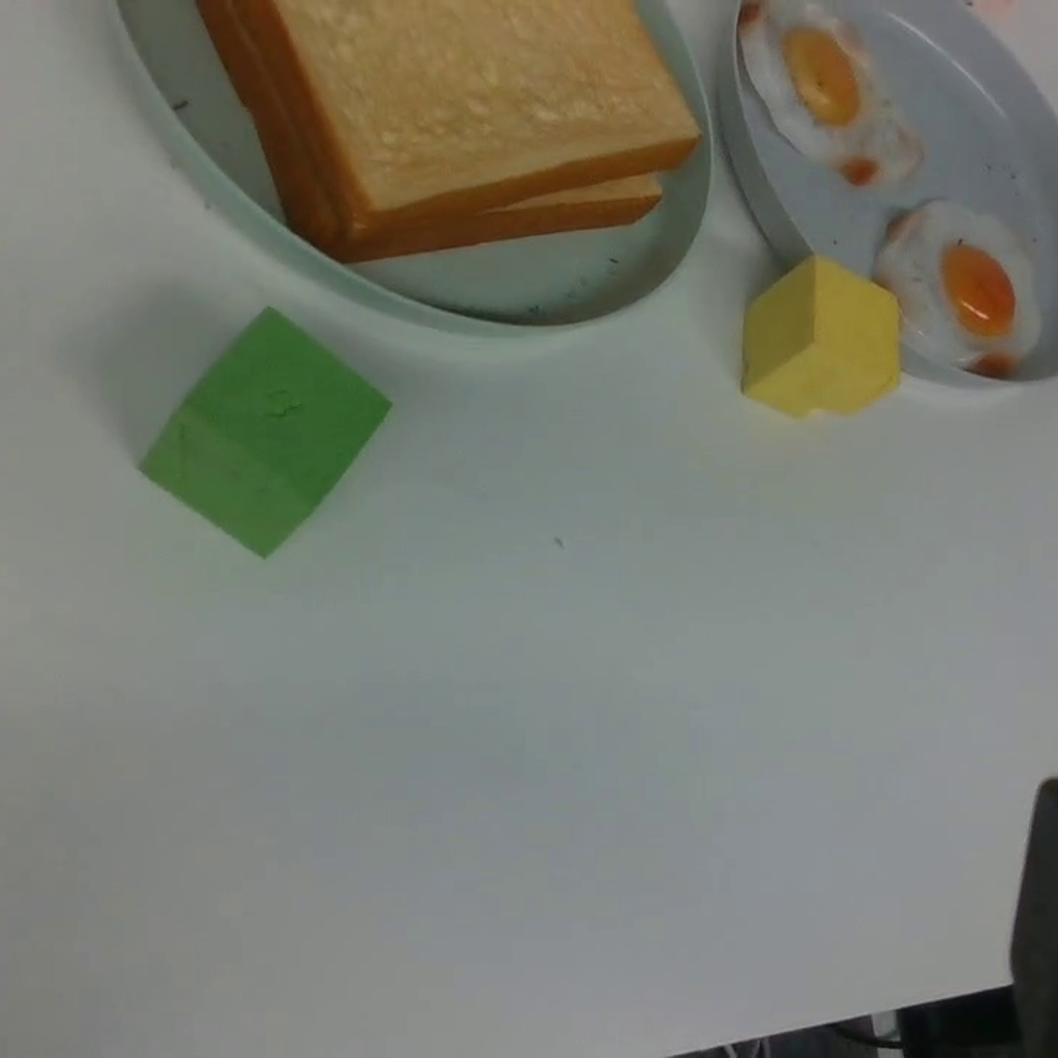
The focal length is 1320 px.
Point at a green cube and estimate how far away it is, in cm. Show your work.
Pixel: (266, 429)
Endpoints: (204, 516), (328, 350)
Apparent size = sqrt((328 - 204)^2 + (516 - 350)^2) = 207 px
True size ≈ 4.7 cm
Depth = focal length * true size / apparent size = 1320 * 4.7 / 207 = 30.0 cm
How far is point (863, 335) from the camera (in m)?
0.410
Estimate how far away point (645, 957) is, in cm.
33.3
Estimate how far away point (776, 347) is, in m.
0.411
